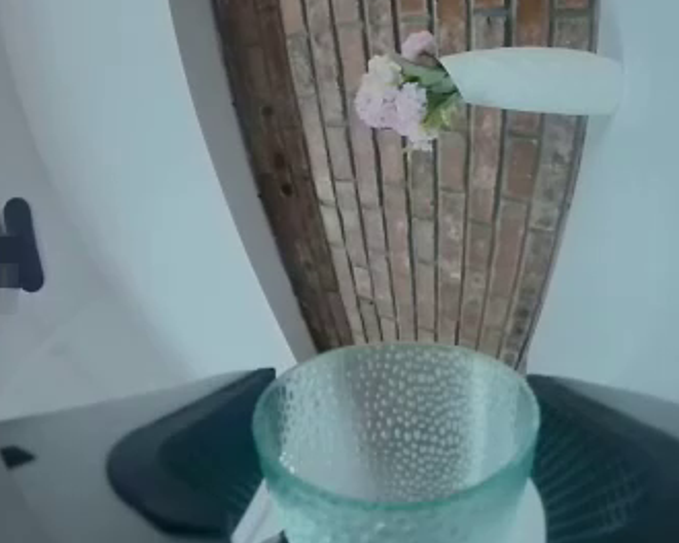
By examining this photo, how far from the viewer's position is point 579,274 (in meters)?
0.35

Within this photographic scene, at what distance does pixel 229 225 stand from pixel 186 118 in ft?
0.84

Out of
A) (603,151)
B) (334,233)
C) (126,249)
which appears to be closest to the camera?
(603,151)

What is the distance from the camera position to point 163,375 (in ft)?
8.22

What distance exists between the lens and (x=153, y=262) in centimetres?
117.0

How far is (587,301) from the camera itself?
30.3 cm

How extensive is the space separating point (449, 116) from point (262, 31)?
46.7cm

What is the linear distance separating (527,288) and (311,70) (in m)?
0.62

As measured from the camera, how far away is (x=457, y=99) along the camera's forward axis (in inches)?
11.79

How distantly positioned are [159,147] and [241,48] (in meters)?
0.30

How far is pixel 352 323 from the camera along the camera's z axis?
1.01m

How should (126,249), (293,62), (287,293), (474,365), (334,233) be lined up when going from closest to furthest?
1. (474,365)
2. (293,62)
3. (334,233)
4. (287,293)
5. (126,249)

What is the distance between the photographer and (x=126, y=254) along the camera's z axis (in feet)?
4.28

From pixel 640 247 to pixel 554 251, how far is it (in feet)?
1.19

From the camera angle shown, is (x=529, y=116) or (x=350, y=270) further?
(x=350, y=270)

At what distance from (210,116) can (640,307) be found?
733 mm

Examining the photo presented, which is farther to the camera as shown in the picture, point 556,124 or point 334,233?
point 334,233

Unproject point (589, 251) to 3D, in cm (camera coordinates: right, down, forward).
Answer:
(31.2, -1.7, 31.4)

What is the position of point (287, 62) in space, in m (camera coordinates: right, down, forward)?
(-0.118, -0.403, 0.539)

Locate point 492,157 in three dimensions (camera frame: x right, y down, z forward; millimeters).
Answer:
(252, -189, 453)

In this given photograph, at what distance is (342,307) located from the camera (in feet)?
3.20

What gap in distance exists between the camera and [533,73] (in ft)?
0.78

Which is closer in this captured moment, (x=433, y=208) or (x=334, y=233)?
(x=433, y=208)
